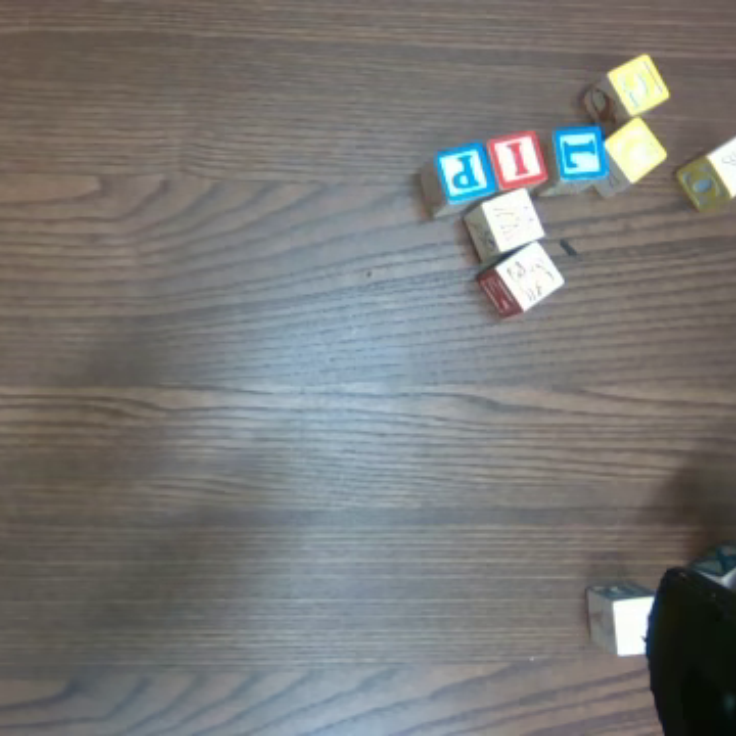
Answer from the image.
Wiping the photo from its right edge toward its left edge, which gets reached sooner, the pale wooden block at column 501, row 223 or the yellow cube at column 632, row 146?
The yellow cube

In an unmirrored copy of the camera image, which side of the yellow cube at column 632, row 146 would the pale wooden block at column 501, row 223 appear on: right or left?
Left

